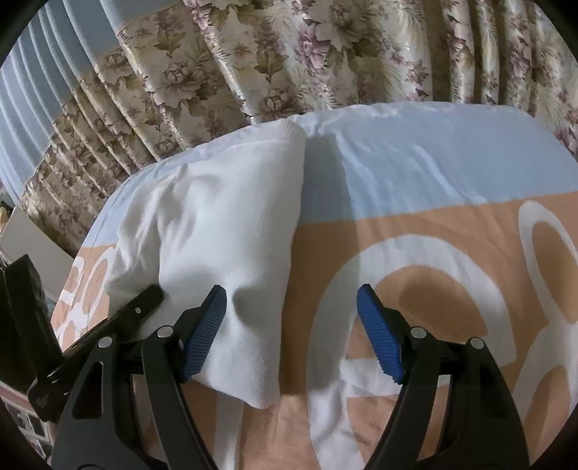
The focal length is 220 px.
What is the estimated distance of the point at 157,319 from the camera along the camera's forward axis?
155 mm

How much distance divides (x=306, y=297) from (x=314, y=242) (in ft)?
0.16

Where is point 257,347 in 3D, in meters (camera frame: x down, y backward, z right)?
(0.067, -0.115, -0.018)

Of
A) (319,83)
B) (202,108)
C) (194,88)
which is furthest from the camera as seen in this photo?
(202,108)

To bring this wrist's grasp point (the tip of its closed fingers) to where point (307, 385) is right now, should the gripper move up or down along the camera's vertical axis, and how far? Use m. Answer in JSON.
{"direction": "down", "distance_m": 0.062}

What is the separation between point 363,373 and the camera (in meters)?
0.11

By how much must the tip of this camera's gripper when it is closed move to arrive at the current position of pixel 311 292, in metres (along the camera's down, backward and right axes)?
(0.009, -0.031, 0.016)

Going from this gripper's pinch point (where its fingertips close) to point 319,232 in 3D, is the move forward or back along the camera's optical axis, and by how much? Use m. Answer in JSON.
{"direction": "forward", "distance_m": 0.063}

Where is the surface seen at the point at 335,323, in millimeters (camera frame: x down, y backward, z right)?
(62, -139, 31)

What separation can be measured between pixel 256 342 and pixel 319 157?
213mm

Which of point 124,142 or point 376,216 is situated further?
point 124,142

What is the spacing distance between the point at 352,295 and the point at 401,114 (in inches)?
10.92

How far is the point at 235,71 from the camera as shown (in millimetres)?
432

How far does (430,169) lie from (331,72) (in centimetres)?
33.3

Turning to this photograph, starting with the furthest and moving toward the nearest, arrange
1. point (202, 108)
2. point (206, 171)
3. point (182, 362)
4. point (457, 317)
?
1. point (202, 108)
2. point (206, 171)
3. point (457, 317)
4. point (182, 362)

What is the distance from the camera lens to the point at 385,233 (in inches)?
6.71

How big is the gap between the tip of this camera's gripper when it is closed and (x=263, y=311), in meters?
0.02

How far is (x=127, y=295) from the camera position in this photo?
0.517 feet

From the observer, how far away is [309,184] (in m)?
0.23

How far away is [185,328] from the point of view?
7.6 cm

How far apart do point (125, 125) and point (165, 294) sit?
715 millimetres

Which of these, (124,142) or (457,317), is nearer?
(457,317)

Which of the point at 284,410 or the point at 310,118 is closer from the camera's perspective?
the point at 284,410

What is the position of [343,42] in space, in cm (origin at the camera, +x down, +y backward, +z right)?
(-41.0, -34.5, 11.8)

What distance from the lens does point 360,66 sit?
0.42m

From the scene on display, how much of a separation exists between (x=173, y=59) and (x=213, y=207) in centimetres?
55.4

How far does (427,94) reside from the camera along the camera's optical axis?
36.5cm
